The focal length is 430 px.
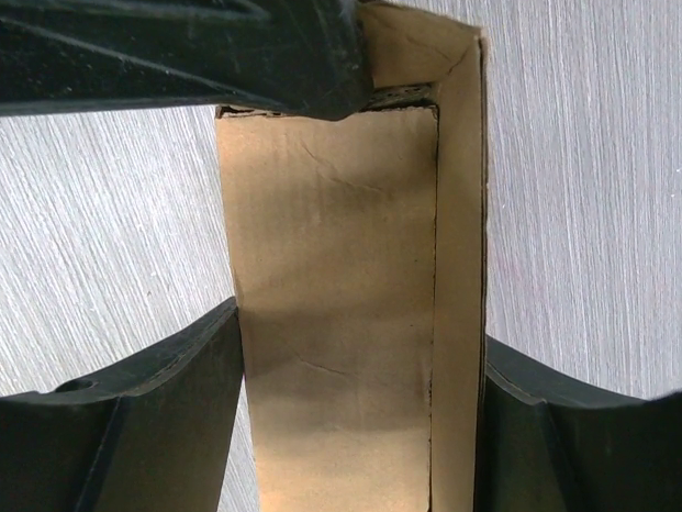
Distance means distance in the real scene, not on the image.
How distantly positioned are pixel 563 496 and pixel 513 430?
0.012 m

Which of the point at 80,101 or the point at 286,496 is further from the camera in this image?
the point at 286,496

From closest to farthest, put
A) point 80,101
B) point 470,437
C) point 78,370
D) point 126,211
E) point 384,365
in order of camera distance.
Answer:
point 80,101
point 470,437
point 384,365
point 126,211
point 78,370

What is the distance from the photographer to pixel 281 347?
0.428 feet

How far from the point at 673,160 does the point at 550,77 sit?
13.5cm

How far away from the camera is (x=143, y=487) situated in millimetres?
73

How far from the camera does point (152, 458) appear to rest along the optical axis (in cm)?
7.3

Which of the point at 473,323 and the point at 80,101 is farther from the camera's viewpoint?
the point at 473,323

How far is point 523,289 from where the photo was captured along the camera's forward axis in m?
0.353

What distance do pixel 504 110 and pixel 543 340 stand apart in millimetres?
197

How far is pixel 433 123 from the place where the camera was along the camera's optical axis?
109 mm

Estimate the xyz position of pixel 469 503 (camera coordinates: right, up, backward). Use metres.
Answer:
(0.029, -0.055, -0.094)

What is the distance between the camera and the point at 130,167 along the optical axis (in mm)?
281

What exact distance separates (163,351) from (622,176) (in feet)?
1.223

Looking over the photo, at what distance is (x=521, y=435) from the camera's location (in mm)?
68

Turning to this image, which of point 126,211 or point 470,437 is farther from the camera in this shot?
point 126,211

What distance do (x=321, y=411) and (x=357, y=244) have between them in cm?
5.6

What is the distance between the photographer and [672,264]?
1.220 feet

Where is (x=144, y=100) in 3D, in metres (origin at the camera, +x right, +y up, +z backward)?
(-0.034, 0.027, -0.073)

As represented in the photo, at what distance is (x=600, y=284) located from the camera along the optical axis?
365 mm

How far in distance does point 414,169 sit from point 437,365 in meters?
0.057

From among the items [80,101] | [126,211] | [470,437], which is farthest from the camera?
[126,211]

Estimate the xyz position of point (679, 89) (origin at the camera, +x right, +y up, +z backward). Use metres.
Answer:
(0.265, 0.130, -0.330)
